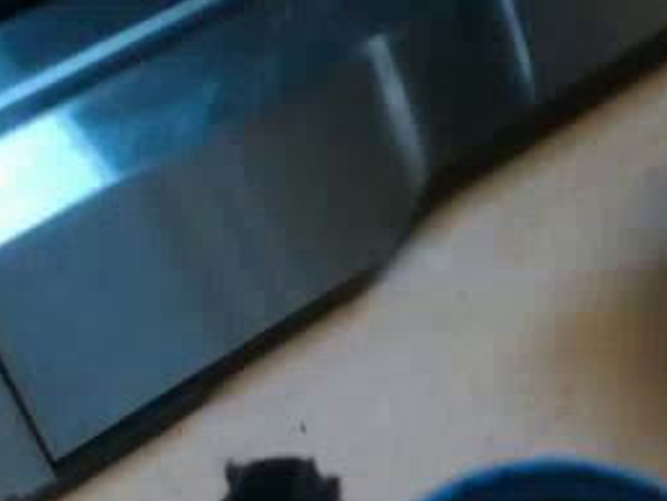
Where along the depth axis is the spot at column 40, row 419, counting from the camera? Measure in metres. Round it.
0.20 m or so.
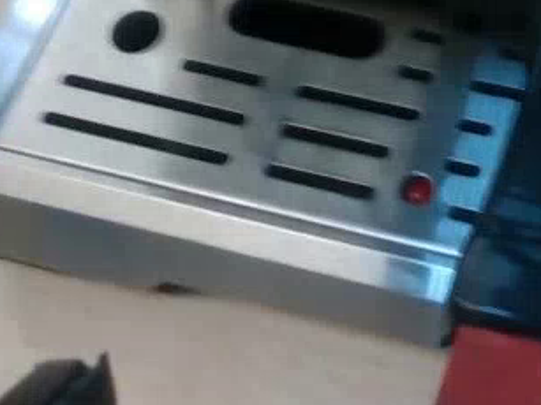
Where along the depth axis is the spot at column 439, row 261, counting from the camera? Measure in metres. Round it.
0.33 m or so.
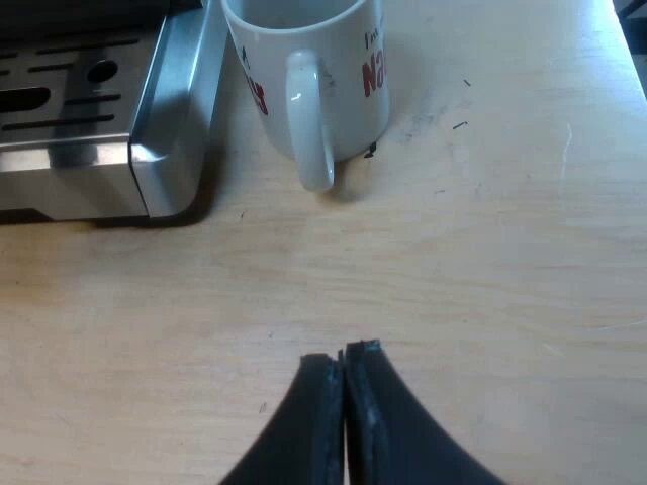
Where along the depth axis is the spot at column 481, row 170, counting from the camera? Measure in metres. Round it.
0.36 m or so.
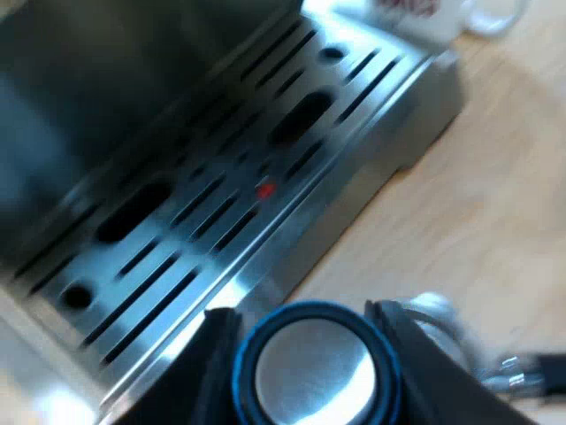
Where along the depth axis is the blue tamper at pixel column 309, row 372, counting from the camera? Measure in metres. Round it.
0.08 m or so.
